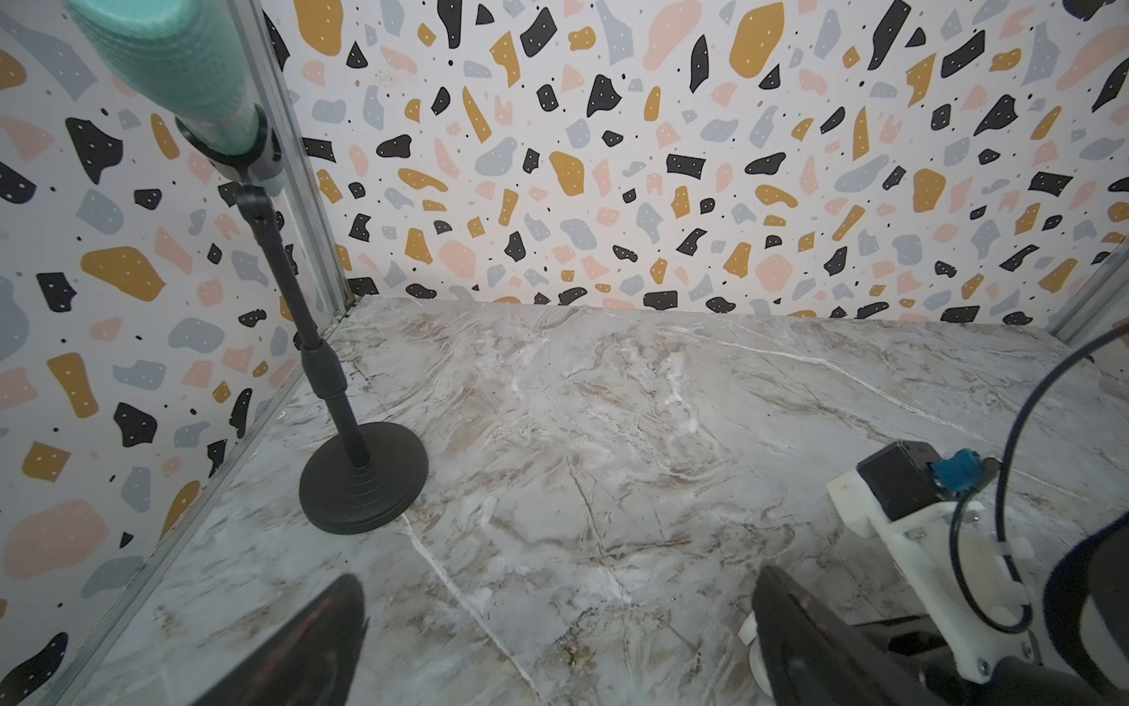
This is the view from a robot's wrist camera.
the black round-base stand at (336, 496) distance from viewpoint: 14.0 inches
